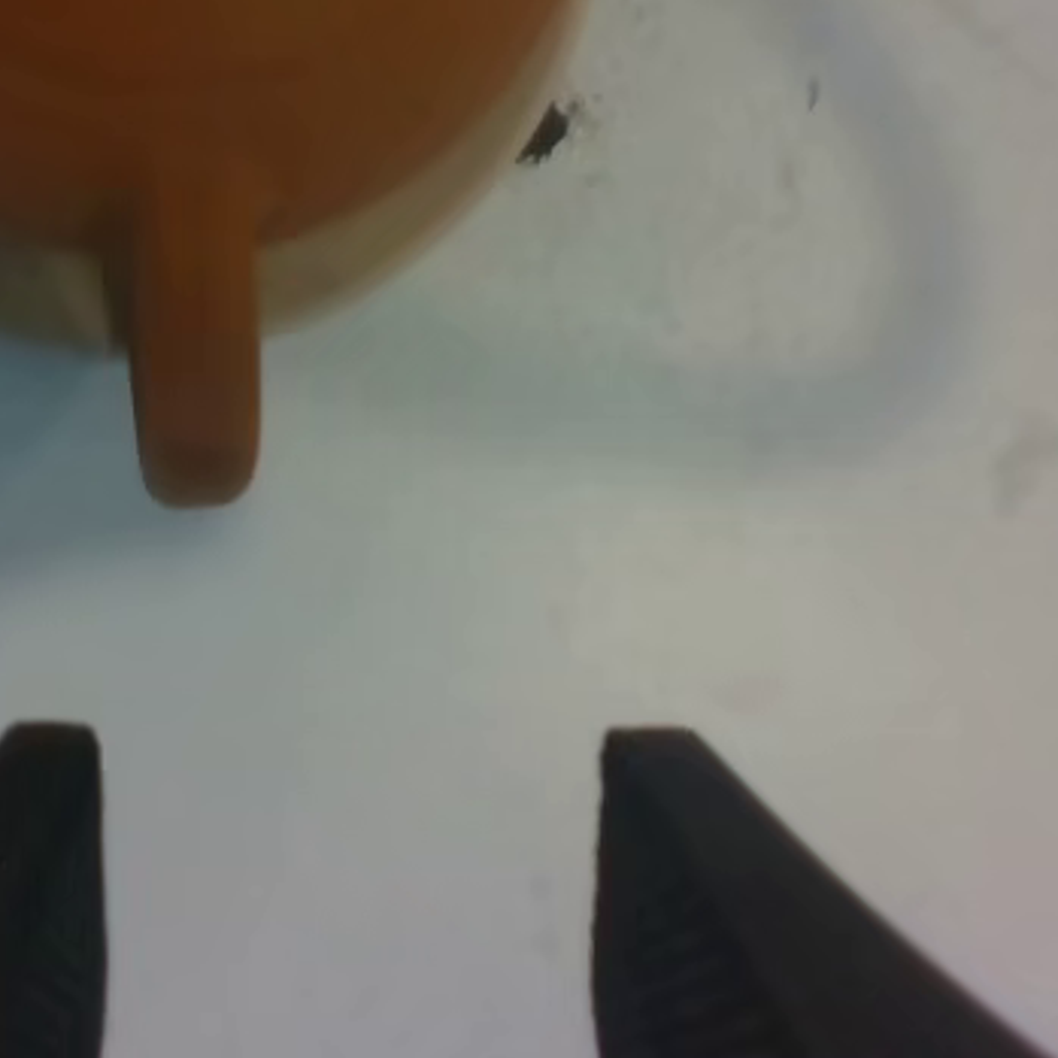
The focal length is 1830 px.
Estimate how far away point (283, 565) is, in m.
0.22
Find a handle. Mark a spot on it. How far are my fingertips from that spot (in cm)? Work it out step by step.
Where the fingertips would meet: at (363, 795), depth ≈ 12.4 cm
Handle: at (192, 259), depth ≈ 16.1 cm
Ahead = object depth - fingertip depth = 16.1 - 12.4 = 3.7 cm
Right of the fingertips ≈ -1.4 cm
Down from the fingertips ≈ -3.8 cm
Straight-line distance = √(ahead² + right² + down²) = √(3.7² + (-1.4)² + (-3.8)²) = 5.5 cm
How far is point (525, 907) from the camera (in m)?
0.23
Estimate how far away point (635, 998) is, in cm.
11.0
